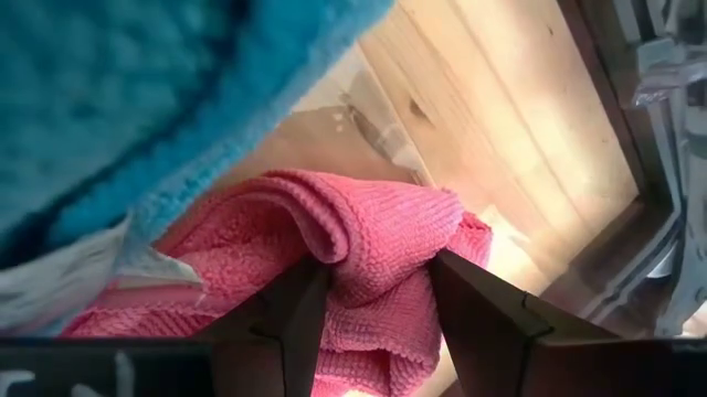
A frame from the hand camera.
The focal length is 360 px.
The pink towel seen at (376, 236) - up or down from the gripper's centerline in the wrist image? Up
